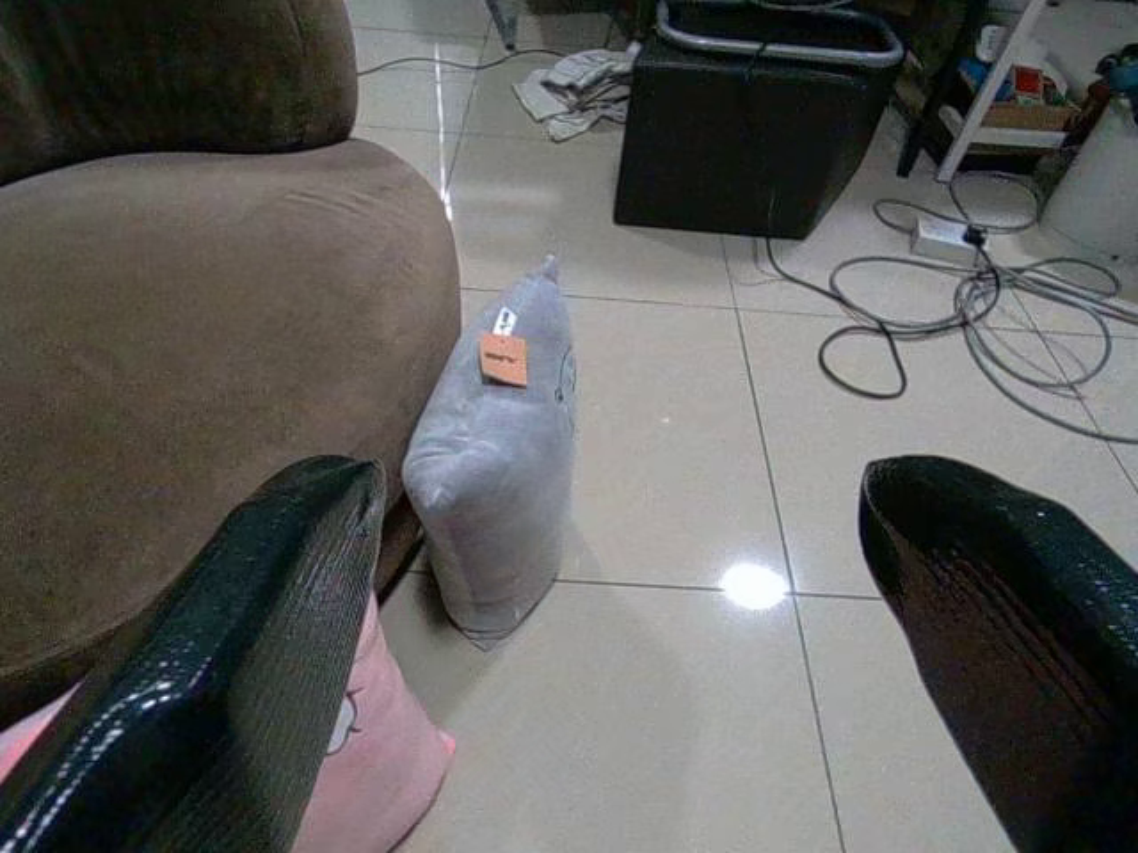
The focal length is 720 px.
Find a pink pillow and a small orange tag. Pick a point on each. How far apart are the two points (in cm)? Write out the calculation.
Pink pillow: at (384, 765), depth ≈ 56.9 cm
Small orange tag: at (500, 350), depth ≈ 60.6 cm
Difference in the image plane ≈ 34.1 cm
Depth difference = 60.6 - 56.9 = 3.7 cm
Distance = sqrt(difference in the image plane^2 + depth difference^2) = sqrt(34.1^2 + 3.7^2) = 34.3 cm
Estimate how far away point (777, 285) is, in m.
1.291
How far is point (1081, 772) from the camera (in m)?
0.068
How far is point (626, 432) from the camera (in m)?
1.045
